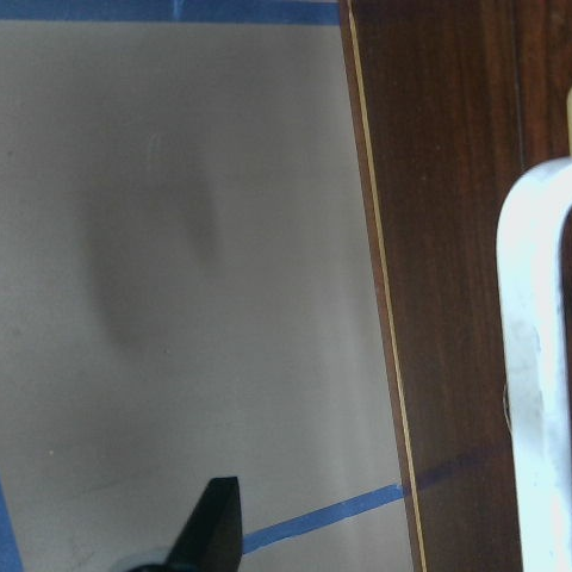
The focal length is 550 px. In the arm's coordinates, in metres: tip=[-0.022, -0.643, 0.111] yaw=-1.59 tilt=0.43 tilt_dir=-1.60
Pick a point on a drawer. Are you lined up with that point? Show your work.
Drawer: pixel (454, 298)
Spot straight below the gripper: (287, 382)
Offset right in the picture ≈ 0.047 m
Offset up in the picture ≈ 0.046 m
Picture right, in the arm's axes = (cos(yaw), sin(yaw)) = (cos(-1.59), sin(-1.59)) = (-0.019, -1.000)
Picture up, in the arm's axes = (-sin(yaw), cos(yaw)) = (1.000, -0.019)
Move = offset right · picture right + offset up · picture up = 0.047 · (-0.019, -1.000) + 0.046 · (1.000, -0.019) = (0.045, -0.048) m
Goal = tip + move = (-0.022, -0.643) + (0.045, -0.048) = (0.023, -0.691) m
Distance to move = √(0.045² + (-0.048)²) = 0.066 m
Lined up (within 0.02 m)? 0.066 ≥ 0.02, so no
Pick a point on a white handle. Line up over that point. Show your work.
White handle: pixel (534, 356)
Spot straight below the gripper: (287, 382)
Offset right in the picture ≈ 0.011 m
Offset up in the picture ≈ 0.045 m
Picture right, in the arm's axes = (cos(yaw), sin(yaw)) = (cos(-1.59), sin(-1.59)) = (-0.019, -1.000)
Picture up, in the arm's axes = (-sin(yaw), cos(yaw)) = (1.000, -0.019)
Move = offset right · picture right + offset up · picture up = 0.011 · (-0.019, -1.000) + 0.045 · (1.000, -0.019) = (0.045, -0.012) m
Goal = tip + move = (-0.022, -0.643) + (0.045, -0.012) = (0.023, -0.655) m
Distance to move = √(0.045² + (-0.012)²) = 0.047 m
Lined up already (within 0.02 m)? 0.047 ≥ 0.02, so no
